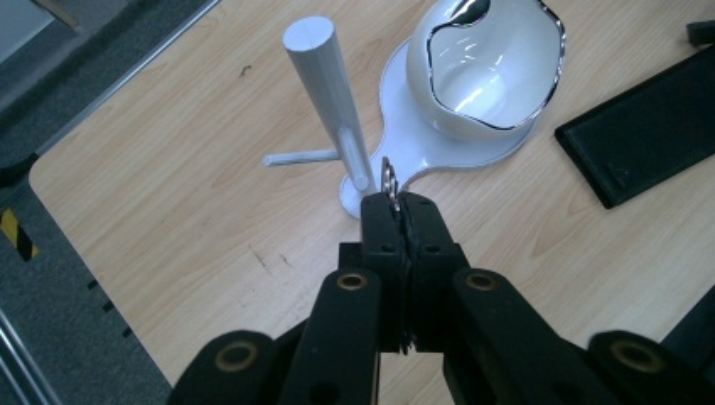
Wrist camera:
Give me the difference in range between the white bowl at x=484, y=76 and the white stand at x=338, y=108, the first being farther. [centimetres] roughly 21.2 cm
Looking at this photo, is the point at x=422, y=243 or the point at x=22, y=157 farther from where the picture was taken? the point at x=22, y=157
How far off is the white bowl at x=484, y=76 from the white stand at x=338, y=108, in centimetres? roughly 26.9 cm
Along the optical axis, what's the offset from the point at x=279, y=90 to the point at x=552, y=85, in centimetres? roughly -10.4 cm
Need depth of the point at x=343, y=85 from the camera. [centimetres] roughly 15.6 cm
